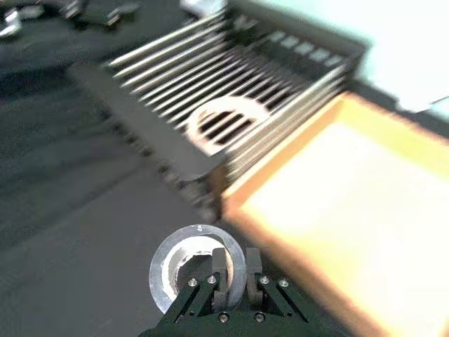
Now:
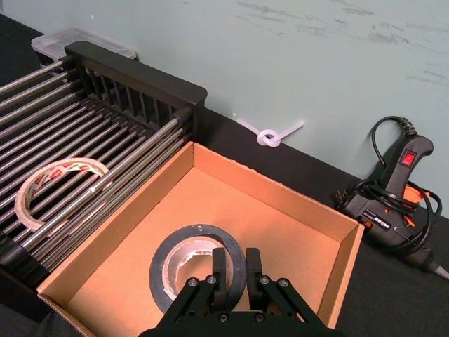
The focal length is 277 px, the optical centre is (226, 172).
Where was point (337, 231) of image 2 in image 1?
out of view
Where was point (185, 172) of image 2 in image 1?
[328, 123]
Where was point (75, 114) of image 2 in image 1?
[224, 61]
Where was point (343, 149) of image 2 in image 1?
out of view
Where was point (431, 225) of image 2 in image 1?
out of view
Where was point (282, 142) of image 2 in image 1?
[425, 109]
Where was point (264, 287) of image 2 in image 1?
on the gripper
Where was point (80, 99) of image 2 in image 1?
[227, 48]
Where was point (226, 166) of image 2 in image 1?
[376, 120]
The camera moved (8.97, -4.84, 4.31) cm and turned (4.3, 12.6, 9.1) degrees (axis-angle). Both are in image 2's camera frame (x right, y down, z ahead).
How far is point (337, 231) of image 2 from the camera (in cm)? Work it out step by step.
In image 1: out of view, so can't triangulate
Depth by eye ≈ 27.8 cm
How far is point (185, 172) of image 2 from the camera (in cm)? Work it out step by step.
In image 1: (328, 123)
Lens distortion: small
Corrected for the turn = (328, 123) rotated by (-4.3, -12.6, -9.1) degrees = (256, 136)
Parallax in x = 256 − 185 = 71 px
Pixels from centre = 256 − 226 = 30 px
Depth = (focal length × move right − pixels from centre × move ahead) ÷ parallax = (277 × 8.97 − 30 × 4.31) ÷ 71 = (2484.69 − 129.3) ÷ 71 = 2355.39 ÷ 71 = 33.2 cm
